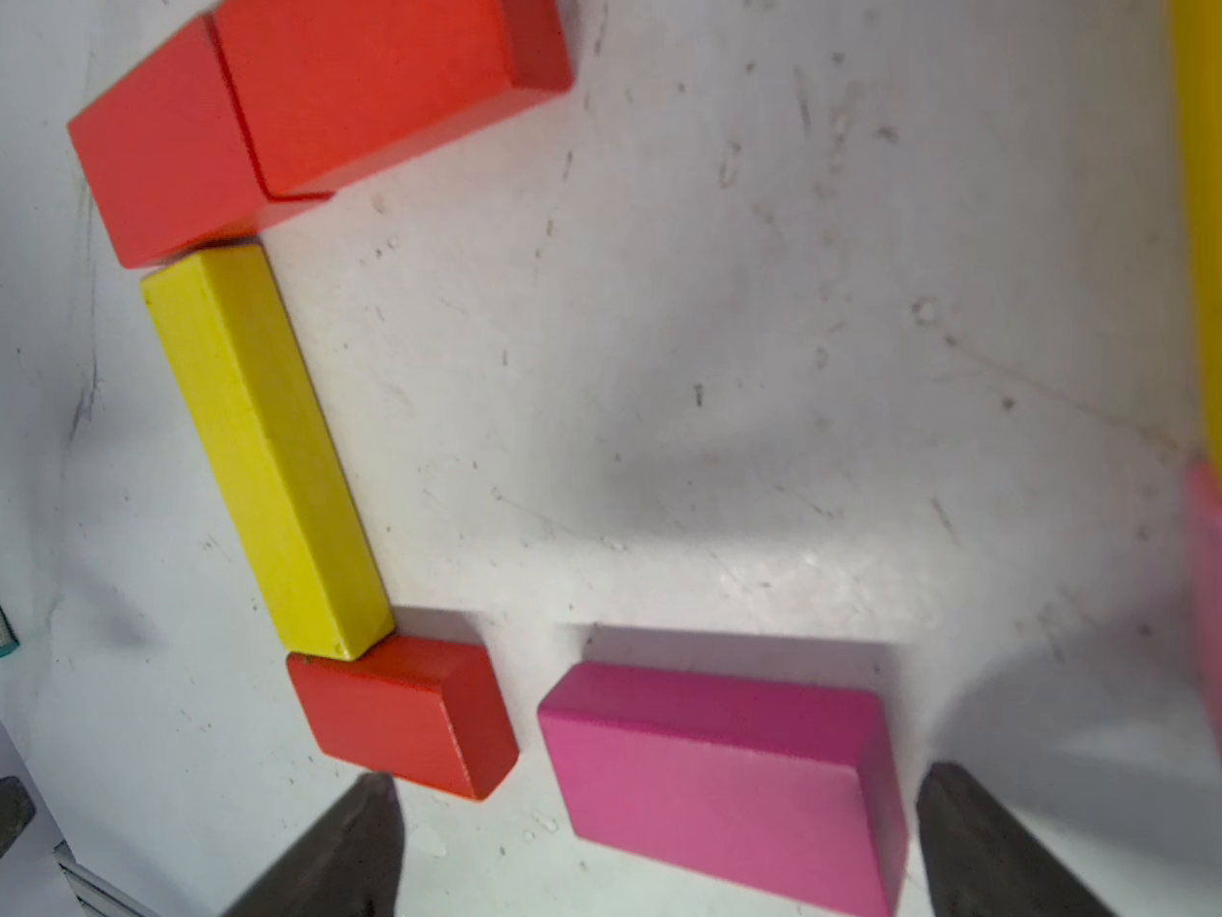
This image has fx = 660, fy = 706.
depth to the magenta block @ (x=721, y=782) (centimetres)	10.6
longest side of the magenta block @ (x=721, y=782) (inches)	2.5
